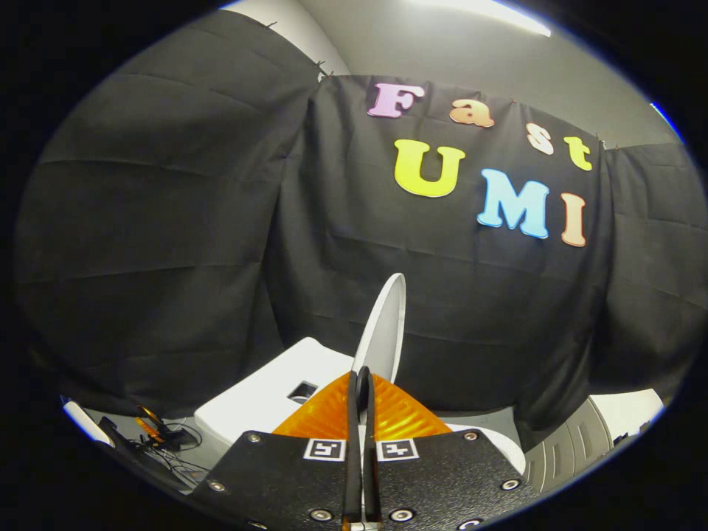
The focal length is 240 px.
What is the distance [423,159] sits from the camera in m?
1.036

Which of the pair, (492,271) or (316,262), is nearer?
(492,271)

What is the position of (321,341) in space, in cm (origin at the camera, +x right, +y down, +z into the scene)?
(-16.7, 43.0, 114.6)

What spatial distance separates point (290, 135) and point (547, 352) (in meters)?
1.893

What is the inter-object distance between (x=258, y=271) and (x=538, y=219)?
1.336 meters

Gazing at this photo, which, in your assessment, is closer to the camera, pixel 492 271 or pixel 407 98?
pixel 492 271

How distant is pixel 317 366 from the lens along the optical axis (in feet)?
1.486

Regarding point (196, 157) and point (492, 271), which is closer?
point (196, 157)

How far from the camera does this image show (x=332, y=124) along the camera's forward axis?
43.00 inches

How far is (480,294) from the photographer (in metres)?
0.962

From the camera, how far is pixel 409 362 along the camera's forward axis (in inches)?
41.52

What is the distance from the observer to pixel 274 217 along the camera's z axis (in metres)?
1.089

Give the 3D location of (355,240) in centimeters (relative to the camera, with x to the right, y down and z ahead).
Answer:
(0.8, -13.1, 107.6)

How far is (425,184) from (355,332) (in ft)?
2.834

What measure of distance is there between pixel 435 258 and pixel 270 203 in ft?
2.621

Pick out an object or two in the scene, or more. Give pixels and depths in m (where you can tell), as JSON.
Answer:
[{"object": "black cloth wall", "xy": [184, 221], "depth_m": 0.667}, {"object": "toilet lid", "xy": [384, 328]}, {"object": "white toilet tank", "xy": [272, 387], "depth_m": 0.343}, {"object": "grey ribbed panel", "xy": [571, 442]}]

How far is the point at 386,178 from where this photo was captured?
105.4 cm

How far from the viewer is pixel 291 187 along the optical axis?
1.085 metres
